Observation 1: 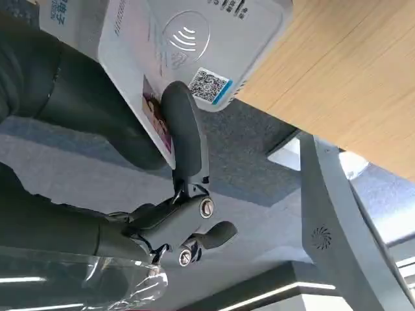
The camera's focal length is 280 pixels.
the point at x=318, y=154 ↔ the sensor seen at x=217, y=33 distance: 1.4 metres
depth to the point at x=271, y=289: 3.4 metres
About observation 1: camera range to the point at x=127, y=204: 1.9 metres
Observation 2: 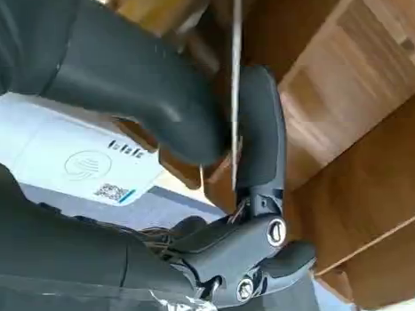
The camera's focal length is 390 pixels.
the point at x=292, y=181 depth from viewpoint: 0.2 metres
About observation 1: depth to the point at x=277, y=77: 0.2 metres
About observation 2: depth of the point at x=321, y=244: 0.2 metres
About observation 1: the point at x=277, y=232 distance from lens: 2.6 metres
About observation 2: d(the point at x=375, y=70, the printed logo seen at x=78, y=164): 0.2 metres
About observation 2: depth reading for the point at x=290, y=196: 0.2 metres
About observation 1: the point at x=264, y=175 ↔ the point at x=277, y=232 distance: 0.9 metres
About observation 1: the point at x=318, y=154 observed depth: 1.4 metres
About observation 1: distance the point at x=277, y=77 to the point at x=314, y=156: 1.3 metres
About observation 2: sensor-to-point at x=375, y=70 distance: 0.2 metres
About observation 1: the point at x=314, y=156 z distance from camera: 1.4 metres
